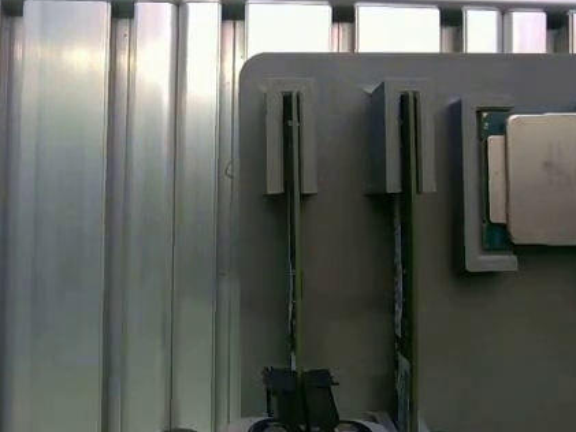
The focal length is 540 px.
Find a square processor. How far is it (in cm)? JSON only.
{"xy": [560, 177], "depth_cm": 17.3}
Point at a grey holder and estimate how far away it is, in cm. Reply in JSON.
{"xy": [356, 316], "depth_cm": 18.3}
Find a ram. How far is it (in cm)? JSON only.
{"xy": [293, 263], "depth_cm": 17.3}
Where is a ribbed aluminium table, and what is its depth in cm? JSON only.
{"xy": [40, 234], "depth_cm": 19.1}
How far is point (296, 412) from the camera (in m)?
0.122
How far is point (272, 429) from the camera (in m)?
0.109
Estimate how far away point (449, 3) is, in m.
0.198
